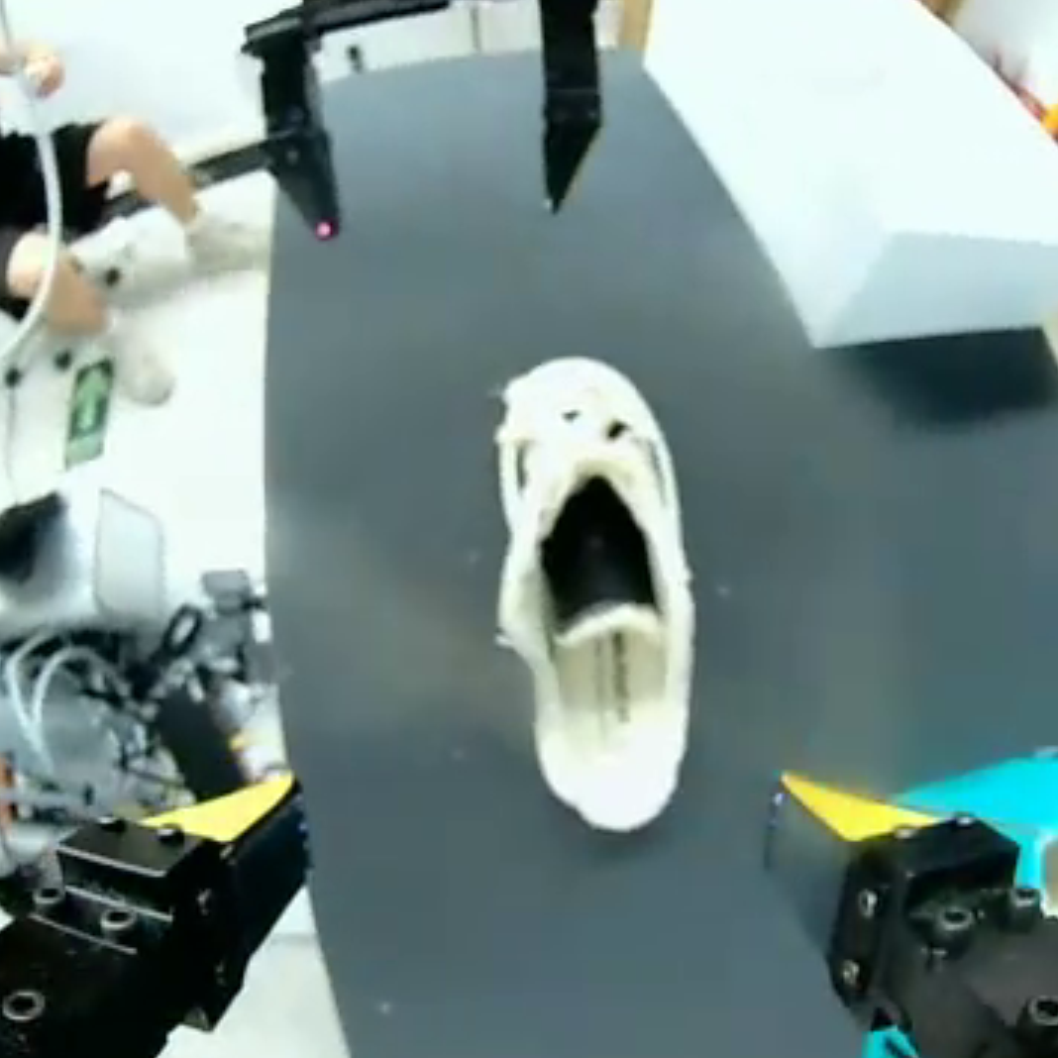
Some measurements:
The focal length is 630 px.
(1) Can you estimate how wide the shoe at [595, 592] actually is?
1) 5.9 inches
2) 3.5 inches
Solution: 2
